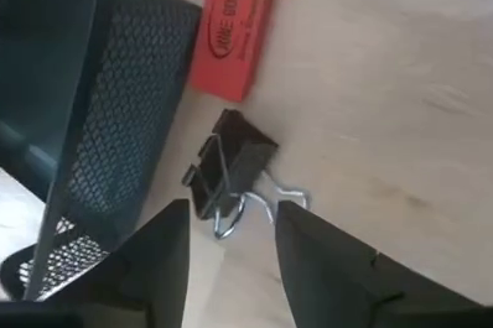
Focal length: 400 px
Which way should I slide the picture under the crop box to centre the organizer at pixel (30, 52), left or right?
right
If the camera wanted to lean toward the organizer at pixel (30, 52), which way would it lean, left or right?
left
